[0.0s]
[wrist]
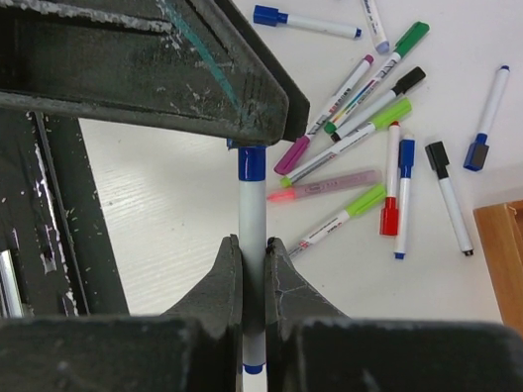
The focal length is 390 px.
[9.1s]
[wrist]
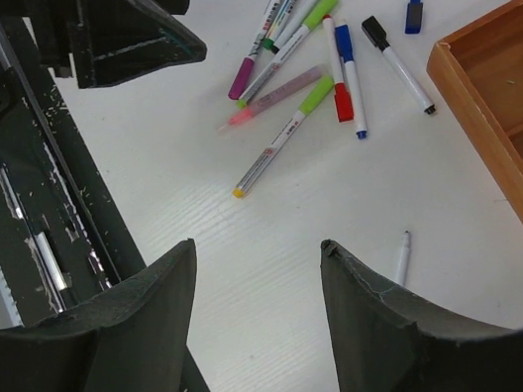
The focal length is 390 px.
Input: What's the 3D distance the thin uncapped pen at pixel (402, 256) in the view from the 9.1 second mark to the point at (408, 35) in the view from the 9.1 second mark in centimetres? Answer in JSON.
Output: {"value_cm": 19.8}
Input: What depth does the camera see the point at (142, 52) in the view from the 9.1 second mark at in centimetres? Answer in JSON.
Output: {"value_cm": 24.0}
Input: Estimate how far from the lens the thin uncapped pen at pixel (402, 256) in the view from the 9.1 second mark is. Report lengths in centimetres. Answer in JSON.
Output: {"value_cm": 32.2}
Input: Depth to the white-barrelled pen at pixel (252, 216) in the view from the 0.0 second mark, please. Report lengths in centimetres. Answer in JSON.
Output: {"value_cm": 12.4}
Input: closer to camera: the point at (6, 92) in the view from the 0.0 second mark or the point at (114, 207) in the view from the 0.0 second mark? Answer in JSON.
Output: {"value": "point at (6, 92) in the view from the 0.0 second mark"}
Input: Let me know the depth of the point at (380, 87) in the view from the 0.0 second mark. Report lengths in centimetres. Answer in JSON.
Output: {"value_cm": 36.3}
